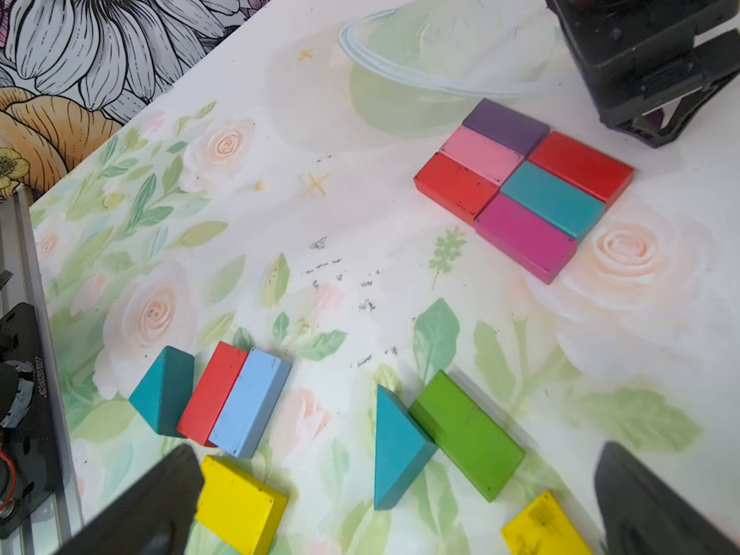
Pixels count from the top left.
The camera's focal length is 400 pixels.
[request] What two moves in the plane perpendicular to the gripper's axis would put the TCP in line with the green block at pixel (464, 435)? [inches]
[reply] right: 1.4 in, then down: 3.9 in
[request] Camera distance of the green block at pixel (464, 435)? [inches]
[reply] 8.5 in
